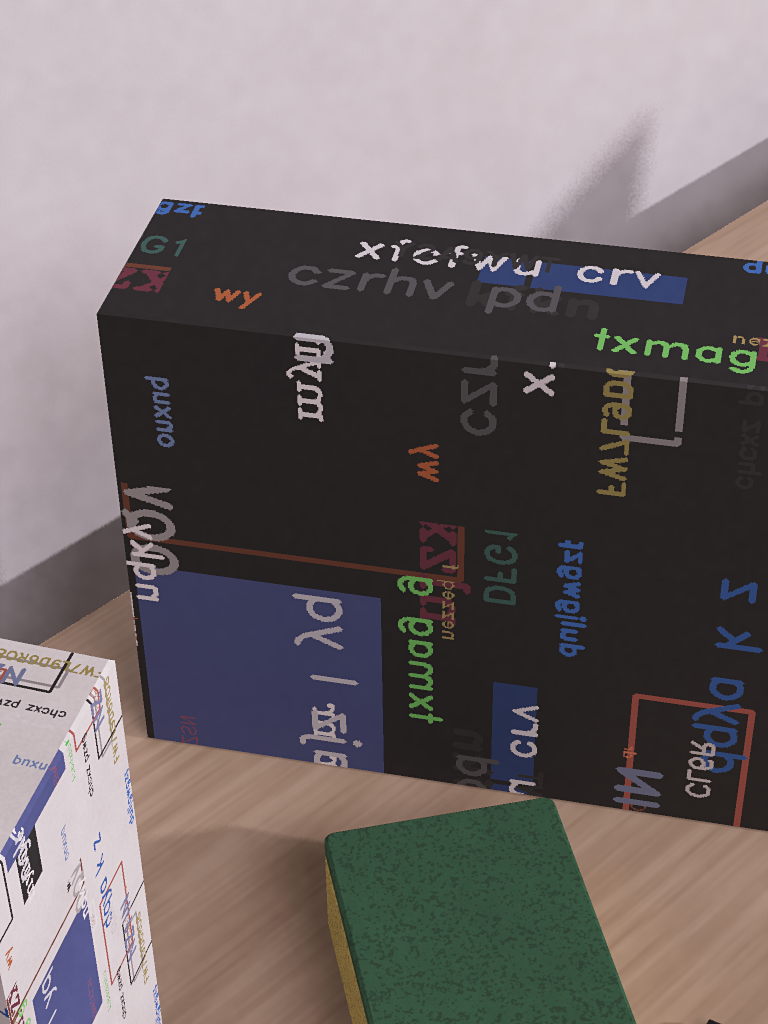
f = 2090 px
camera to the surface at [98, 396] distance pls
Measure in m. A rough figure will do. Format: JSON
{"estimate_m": 0.75}
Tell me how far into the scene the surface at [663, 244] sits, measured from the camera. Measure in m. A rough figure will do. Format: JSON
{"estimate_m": 0.98}
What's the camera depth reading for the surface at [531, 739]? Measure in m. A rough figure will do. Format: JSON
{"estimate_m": 0.63}
